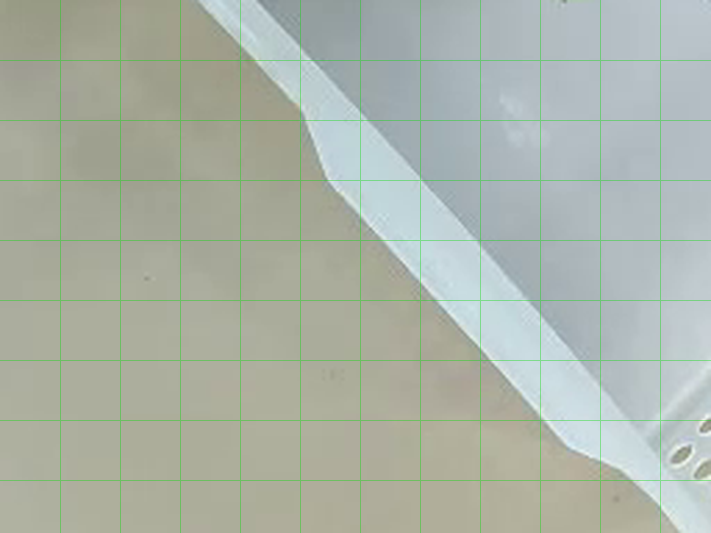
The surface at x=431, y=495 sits 26.2 cm from the camera.
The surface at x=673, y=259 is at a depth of 27.1 cm.
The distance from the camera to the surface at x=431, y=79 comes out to 25.2 cm.
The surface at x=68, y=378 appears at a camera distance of 24.0 cm.
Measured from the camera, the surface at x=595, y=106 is 26.2 cm away.
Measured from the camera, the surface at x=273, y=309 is 24.9 cm away.
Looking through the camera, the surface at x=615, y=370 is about 26.9 cm away.
